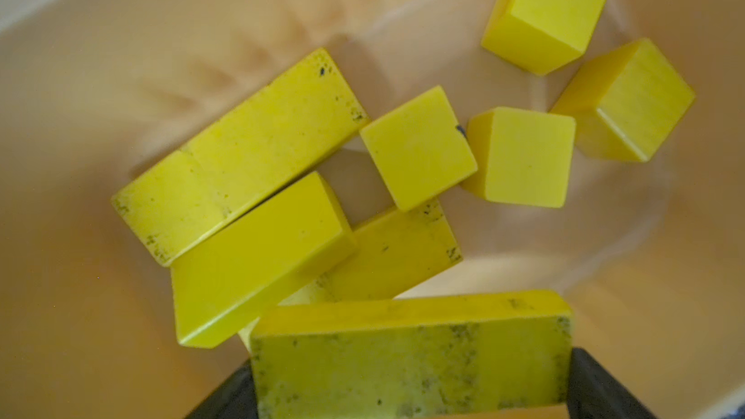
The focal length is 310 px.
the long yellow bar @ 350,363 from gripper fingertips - 2.6 centimetres
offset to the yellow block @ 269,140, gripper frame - Left by 5.4 centimetres, up by 5.5 centimetres, forward by 4.3 centimetres
